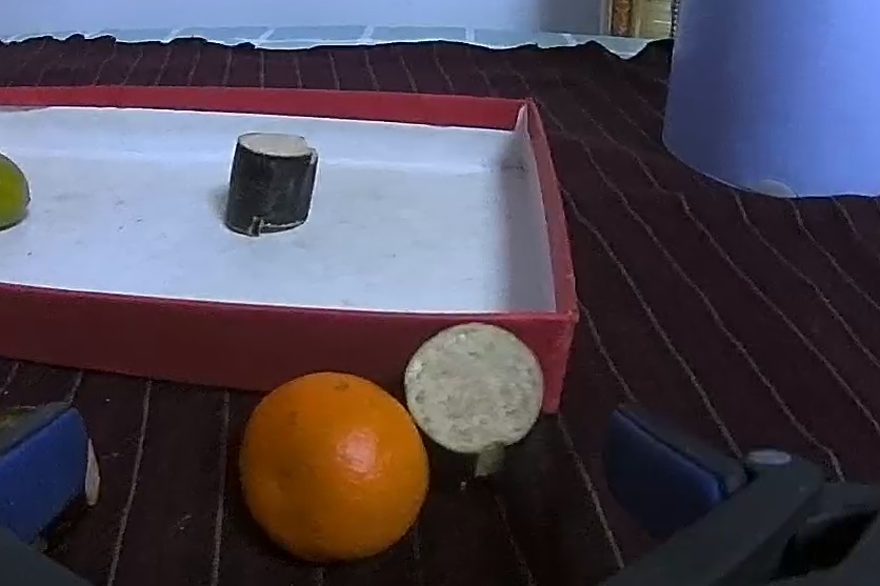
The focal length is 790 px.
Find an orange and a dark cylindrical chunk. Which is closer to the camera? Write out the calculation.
Orange: pixel (333, 464), depth ≈ 15.2 cm
Dark cylindrical chunk: pixel (268, 194), depth ≈ 30.0 cm
Compare the depths: 15.2 < 30.0
Closer to the camera: orange
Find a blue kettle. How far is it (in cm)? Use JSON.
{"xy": [813, 65], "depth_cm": 31.7}
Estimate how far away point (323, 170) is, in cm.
36.8
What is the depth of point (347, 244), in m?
0.303
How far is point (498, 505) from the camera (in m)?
0.178
